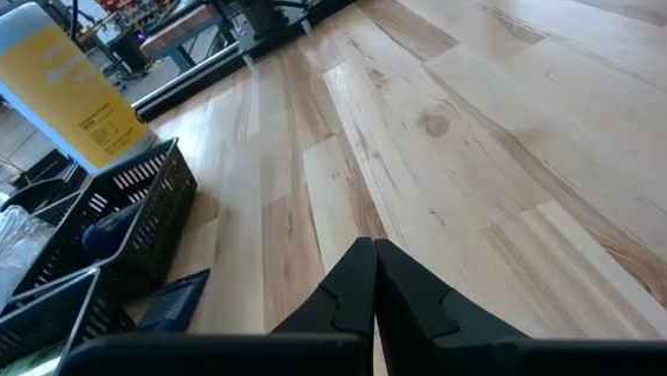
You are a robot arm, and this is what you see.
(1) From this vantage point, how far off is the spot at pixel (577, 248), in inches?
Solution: 7 in
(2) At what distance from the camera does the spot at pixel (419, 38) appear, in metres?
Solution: 0.41 m
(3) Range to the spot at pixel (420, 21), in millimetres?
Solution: 438 mm
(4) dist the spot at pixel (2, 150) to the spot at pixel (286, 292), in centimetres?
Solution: 541 cm
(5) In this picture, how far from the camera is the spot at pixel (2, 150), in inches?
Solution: 167 in
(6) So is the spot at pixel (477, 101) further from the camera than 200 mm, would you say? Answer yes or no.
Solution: yes
